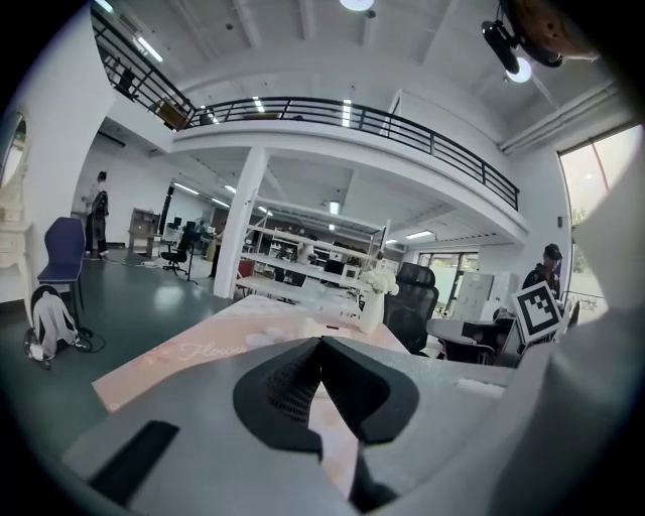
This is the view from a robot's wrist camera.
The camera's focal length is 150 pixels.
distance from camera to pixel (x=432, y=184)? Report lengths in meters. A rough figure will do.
It's 1.70 meters away.
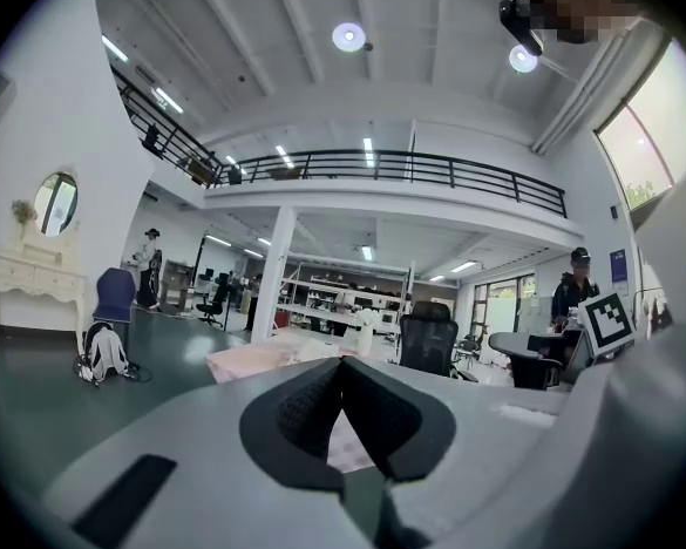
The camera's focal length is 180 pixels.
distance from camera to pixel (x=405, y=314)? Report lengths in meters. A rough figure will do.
It's 1.50 meters away.
